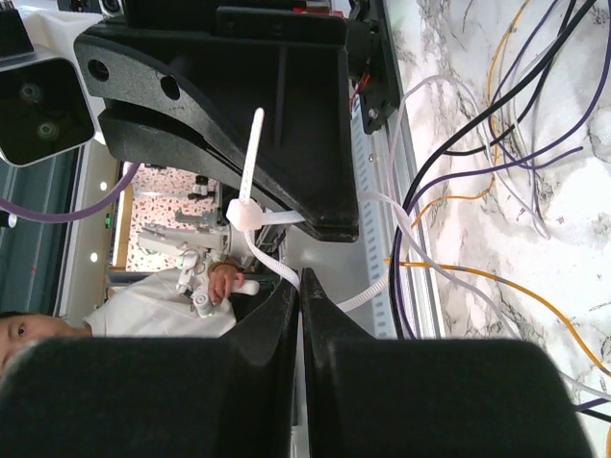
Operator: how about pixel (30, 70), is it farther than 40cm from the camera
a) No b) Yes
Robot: a) No
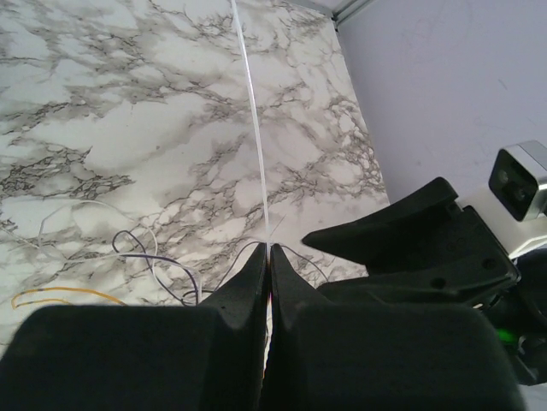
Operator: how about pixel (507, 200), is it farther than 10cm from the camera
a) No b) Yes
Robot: b) Yes
